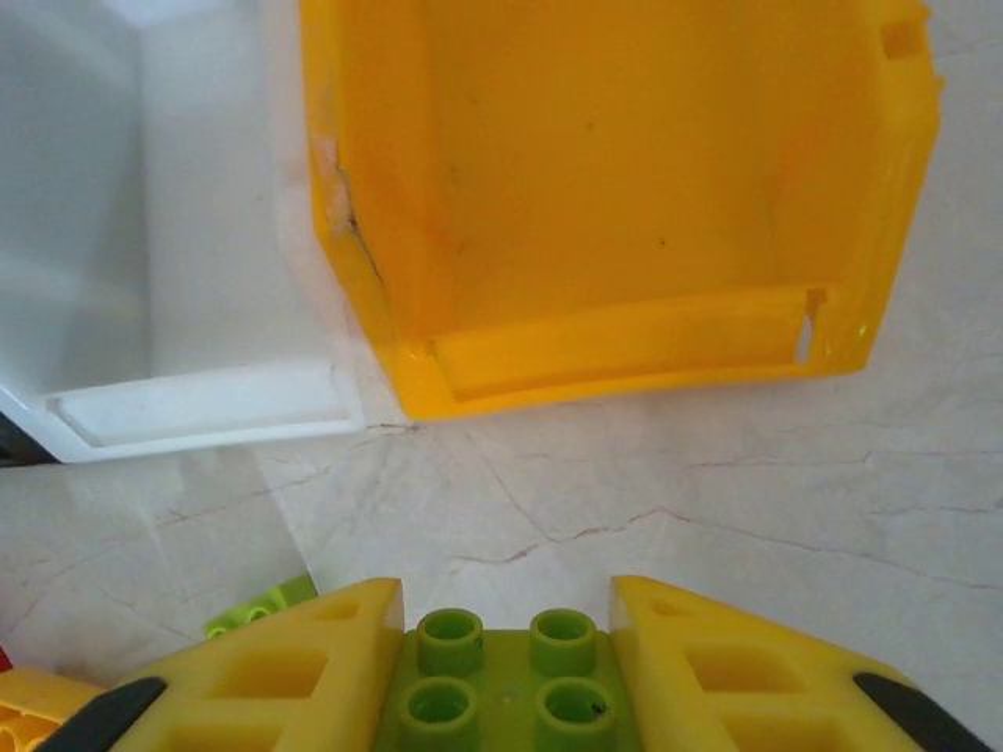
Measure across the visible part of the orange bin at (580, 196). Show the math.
Real size ≈ 12.1 cm
Edge pixels: (315, 209), (912, 209)
Apparent size = 912 − 315 = 597 px
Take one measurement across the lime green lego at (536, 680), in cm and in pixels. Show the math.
Real size ≈ 3.1 cm
Edge pixels: (394, 680), (621, 680)
Apparent size = 621 − 394 = 227 px
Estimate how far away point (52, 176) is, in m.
0.198
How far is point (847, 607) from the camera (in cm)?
17.4
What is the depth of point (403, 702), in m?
0.072
